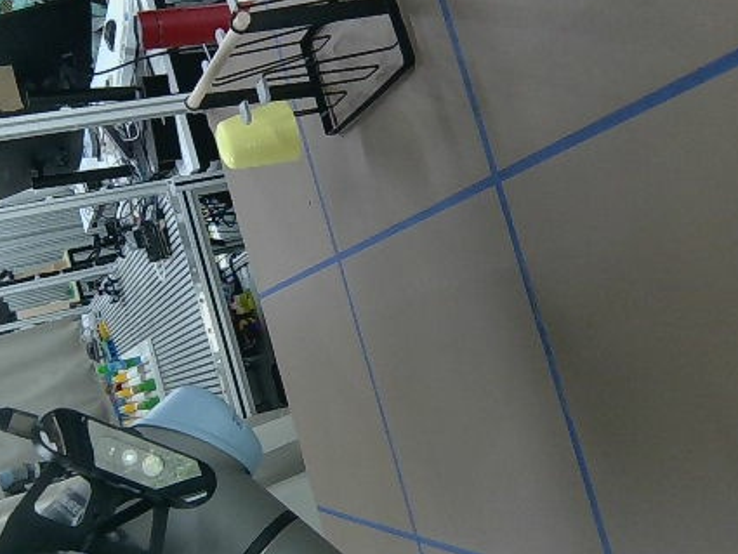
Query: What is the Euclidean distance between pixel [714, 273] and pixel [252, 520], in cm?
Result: 35.2 centimetres.
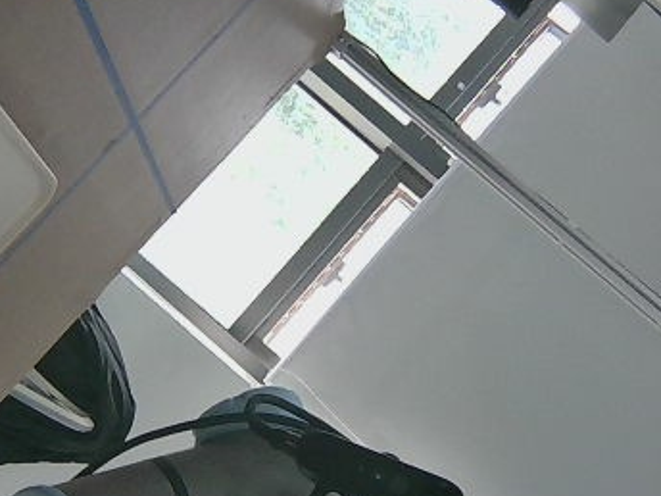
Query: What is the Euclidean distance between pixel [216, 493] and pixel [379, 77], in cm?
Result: 105.0 centimetres.
